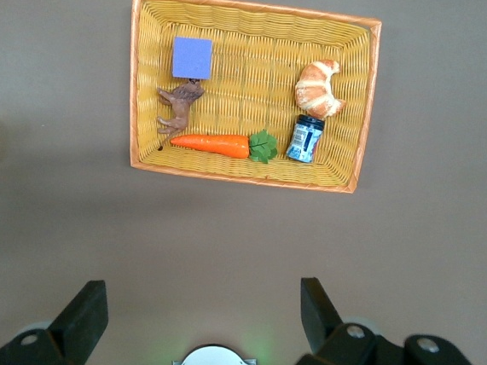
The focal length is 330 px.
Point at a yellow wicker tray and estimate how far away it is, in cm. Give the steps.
Position in the image: (263, 43)
Opposite edges: (130, 78), (371, 107)
Apparent span = √((371 - 130)² + (107 - 78)²) = 243 px
Actual span ≈ 39.1 cm
Distance = focal length × actual span / apparent span = 330 × 39.1 / 243 = 53.1 cm
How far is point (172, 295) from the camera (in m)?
0.662
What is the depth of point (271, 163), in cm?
59.6
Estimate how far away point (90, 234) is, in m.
0.637
